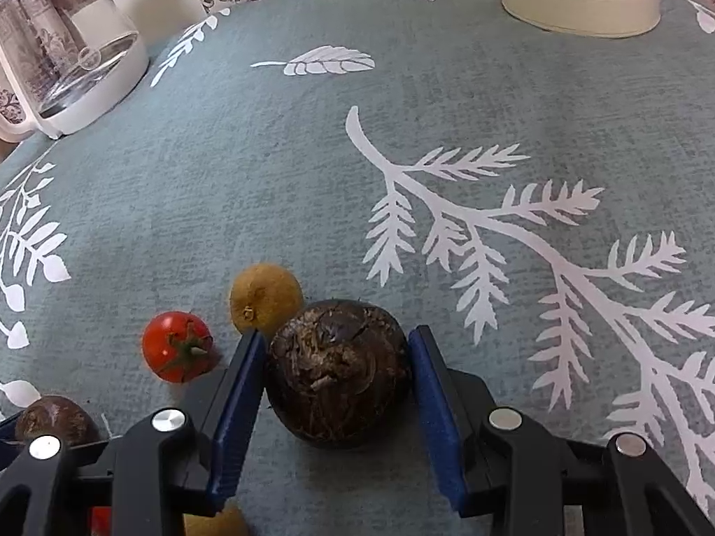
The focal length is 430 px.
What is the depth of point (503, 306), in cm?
12.9
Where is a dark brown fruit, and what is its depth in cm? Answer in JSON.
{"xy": [338, 364], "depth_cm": 10.4}
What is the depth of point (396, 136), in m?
0.197
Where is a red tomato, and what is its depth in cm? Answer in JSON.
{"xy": [179, 352], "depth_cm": 13.7}
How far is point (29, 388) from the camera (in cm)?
17.0
